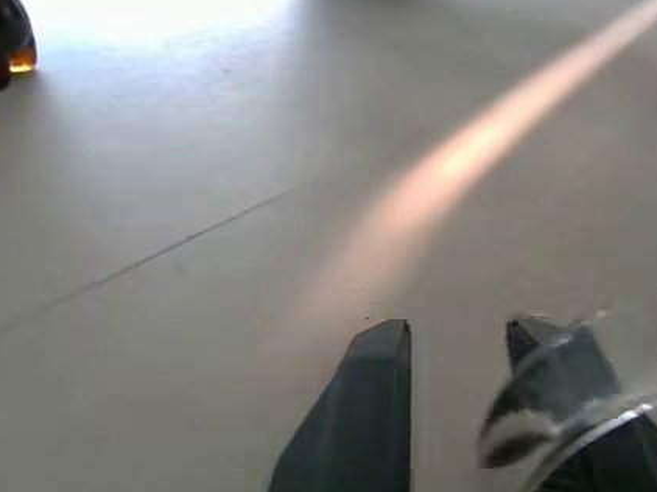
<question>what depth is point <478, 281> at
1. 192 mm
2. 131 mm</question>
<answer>1.</answer>
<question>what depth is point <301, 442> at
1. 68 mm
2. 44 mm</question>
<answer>1.</answer>
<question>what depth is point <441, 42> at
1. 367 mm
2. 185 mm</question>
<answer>1.</answer>
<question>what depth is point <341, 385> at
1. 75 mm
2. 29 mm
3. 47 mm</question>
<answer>1.</answer>
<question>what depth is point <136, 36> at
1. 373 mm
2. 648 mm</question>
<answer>1.</answer>
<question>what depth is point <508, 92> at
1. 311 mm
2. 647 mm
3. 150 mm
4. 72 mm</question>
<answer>1.</answer>
